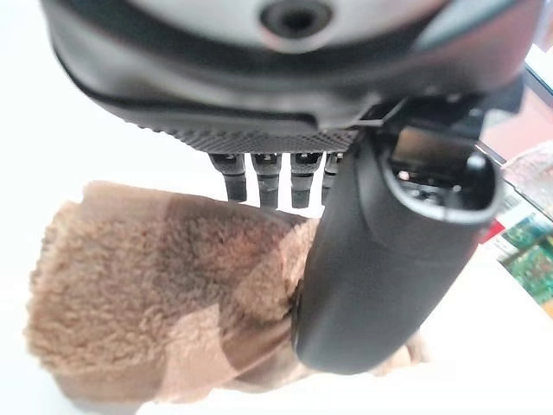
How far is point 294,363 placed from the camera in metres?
0.116

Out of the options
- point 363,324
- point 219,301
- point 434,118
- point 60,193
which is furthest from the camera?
point 60,193

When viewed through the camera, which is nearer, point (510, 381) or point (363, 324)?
point (363, 324)

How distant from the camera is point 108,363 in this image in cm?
10.1

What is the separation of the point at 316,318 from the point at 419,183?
5.6cm

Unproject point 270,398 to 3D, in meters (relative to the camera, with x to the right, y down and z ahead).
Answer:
(-0.009, 0.091, 0.133)

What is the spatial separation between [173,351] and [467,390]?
0.564 ft

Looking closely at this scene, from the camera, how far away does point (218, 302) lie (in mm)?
112

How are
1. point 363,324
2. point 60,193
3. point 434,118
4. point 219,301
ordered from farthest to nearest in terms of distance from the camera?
1. point 60,193
2. point 219,301
3. point 363,324
4. point 434,118

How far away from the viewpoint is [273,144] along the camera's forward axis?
0.082 metres

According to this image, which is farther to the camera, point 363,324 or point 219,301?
point 219,301

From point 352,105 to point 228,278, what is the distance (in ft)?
0.285

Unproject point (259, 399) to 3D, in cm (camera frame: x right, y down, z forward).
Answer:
(-1.4, 9.0, 13.0)

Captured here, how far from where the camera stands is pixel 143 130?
218 millimetres

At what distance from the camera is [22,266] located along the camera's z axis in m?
0.116

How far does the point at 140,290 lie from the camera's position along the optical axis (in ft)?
0.368

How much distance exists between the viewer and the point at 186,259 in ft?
0.381

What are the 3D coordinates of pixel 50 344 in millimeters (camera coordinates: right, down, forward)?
(-92, 49, 100)

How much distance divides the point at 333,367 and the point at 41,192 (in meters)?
0.178

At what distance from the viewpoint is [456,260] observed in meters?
0.062

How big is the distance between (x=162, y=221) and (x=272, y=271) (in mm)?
53

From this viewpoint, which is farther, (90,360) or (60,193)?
(60,193)

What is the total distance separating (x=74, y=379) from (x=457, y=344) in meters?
0.211
